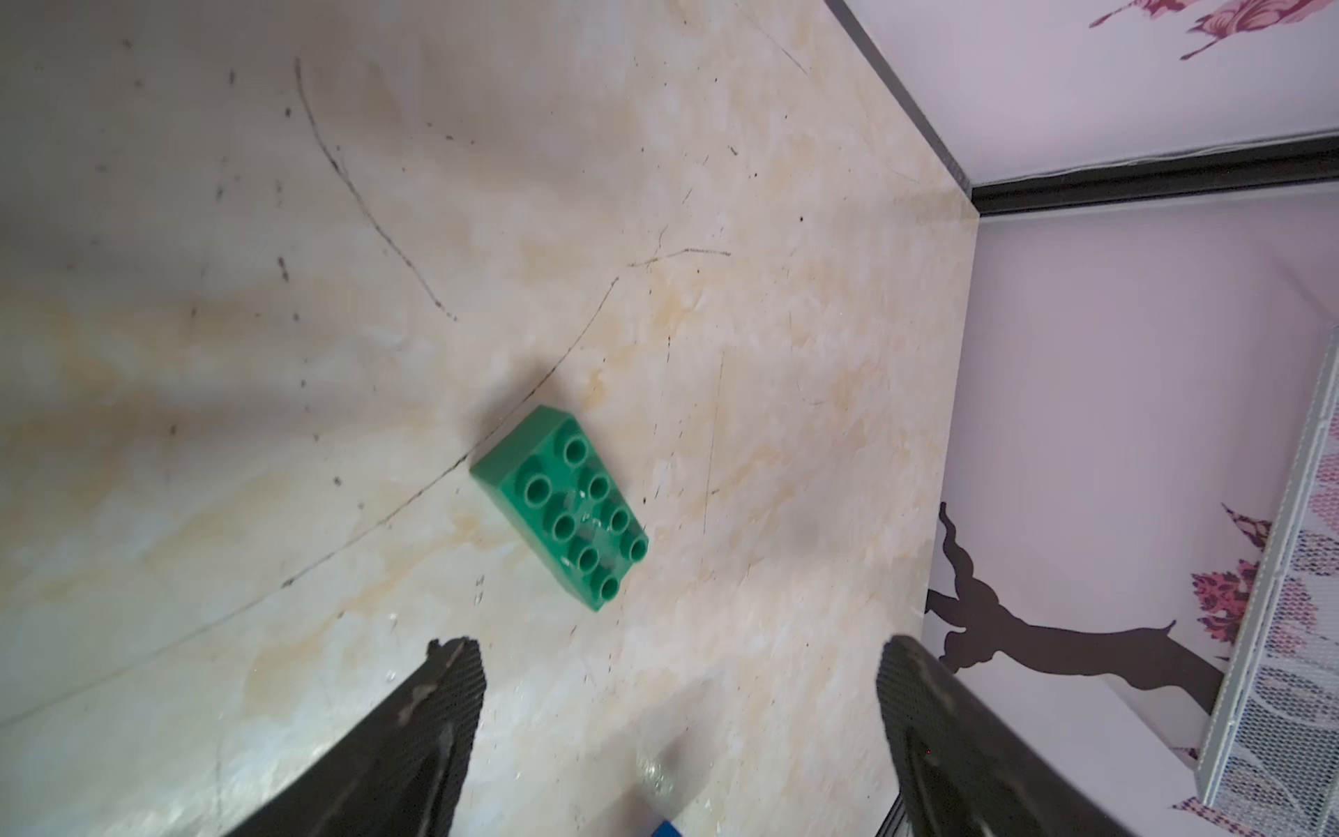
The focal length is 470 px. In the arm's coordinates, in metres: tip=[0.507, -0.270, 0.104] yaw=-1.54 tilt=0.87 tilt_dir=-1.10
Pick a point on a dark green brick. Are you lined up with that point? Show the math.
Dark green brick: pixel (562, 508)
Going straight down, the gripper lands at: (485, 542)
Error right in the picture ≈ 0.015 m
Error up in the picture ≈ 0.013 m
Picture right, in the arm's axes = (cos(yaw), sin(yaw)) = (cos(-1.54), sin(-1.54)) = (0.031, -1.000)
Picture up, in the arm's axes = (-sin(yaw), cos(yaw)) = (1.000, 0.031)
Move = error right × picture right + error up × picture up = 0.015 × (0.031, -1.000) + 0.013 × (1.000, 0.031) = (0.013, -0.015) m
New position = tip + move = (0.507, -0.270) + (0.013, -0.015) = (0.520, -0.285) m
Distance to move = √(0.013² + (-0.015)²) = 0.01985 m
Lined up (within 0.02 m)? 0.01985 < 0.02, so yes
